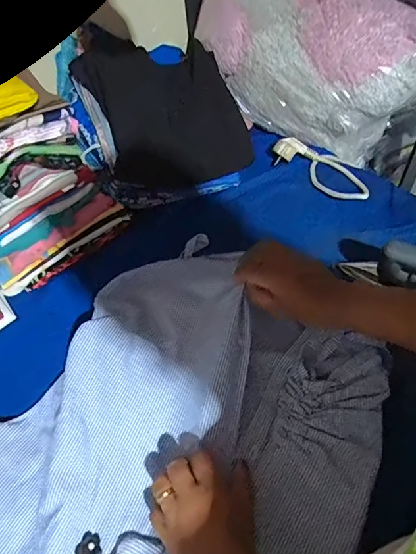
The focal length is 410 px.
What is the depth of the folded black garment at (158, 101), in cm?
65.9
